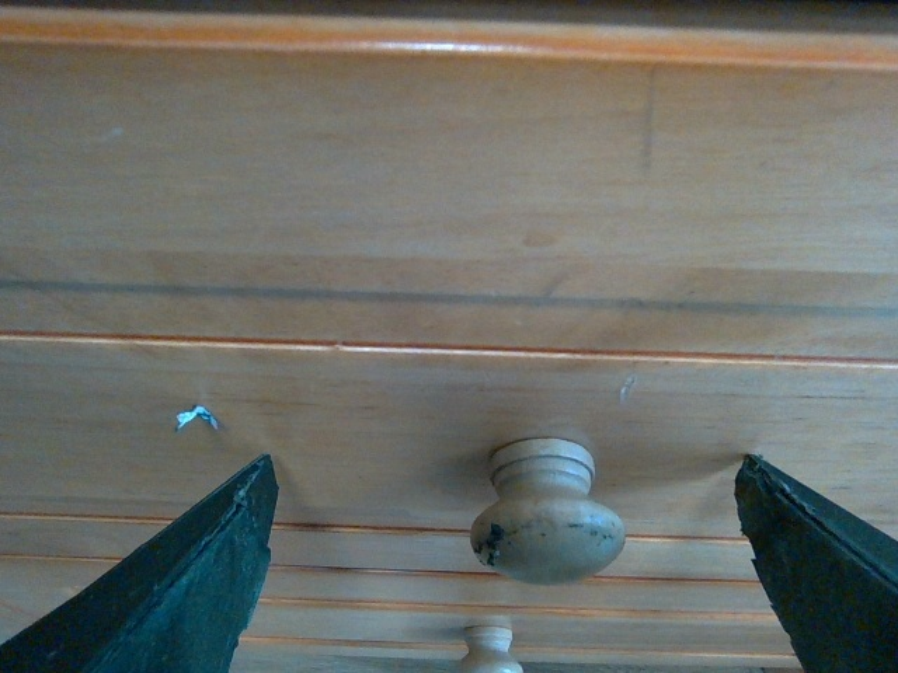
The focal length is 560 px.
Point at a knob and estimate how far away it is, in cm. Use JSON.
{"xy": [543, 533], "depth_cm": 8.4}
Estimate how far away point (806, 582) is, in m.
0.081
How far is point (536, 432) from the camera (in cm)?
9.3
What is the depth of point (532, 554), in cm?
8.6
